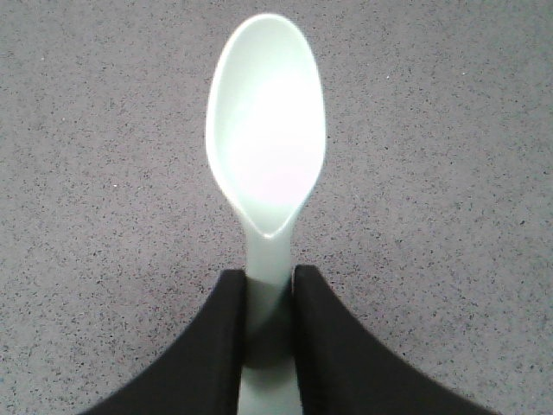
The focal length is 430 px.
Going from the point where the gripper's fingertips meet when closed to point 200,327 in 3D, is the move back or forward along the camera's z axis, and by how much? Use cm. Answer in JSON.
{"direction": "back", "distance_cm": 3.5}

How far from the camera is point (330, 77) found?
0.519m

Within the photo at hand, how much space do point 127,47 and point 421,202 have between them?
0.396 meters

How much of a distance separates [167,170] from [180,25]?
0.696ft

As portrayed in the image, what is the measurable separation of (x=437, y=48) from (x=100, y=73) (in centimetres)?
41.7

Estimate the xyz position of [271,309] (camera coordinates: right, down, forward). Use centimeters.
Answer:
(0.1, 3.2, 11.4)

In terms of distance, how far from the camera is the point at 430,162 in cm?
46.8

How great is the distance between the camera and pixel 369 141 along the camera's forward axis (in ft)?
1.574

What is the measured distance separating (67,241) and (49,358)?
0.353ft

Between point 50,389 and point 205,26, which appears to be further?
point 205,26

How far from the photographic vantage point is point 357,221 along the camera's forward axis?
43.7 cm

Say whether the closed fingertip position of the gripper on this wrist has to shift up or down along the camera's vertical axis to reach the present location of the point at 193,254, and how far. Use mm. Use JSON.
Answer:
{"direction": "down", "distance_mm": 34}

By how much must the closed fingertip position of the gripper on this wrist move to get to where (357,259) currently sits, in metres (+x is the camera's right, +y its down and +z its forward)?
(0.088, 0.039, 0.300)

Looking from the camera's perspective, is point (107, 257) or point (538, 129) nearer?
point (107, 257)

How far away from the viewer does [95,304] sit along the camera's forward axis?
1.306 feet

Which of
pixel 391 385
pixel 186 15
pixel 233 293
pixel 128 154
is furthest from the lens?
pixel 186 15

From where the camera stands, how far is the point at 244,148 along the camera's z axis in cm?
11.9

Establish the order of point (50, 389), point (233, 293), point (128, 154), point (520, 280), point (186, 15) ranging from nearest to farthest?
point (233, 293) → point (50, 389) → point (520, 280) → point (128, 154) → point (186, 15)

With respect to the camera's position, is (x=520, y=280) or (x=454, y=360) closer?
(x=454, y=360)

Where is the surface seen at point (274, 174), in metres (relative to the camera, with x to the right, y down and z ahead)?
(0.002, -0.004, 0.120)

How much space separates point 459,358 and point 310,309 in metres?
0.354

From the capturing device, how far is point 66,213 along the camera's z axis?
43.7cm

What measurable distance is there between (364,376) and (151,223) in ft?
1.276

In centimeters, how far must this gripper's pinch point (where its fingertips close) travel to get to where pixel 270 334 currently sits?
1.1

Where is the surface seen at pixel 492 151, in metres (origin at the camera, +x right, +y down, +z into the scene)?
(0.248, -0.042, 0.475)

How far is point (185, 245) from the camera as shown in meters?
0.424

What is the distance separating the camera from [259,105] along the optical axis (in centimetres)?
11.9
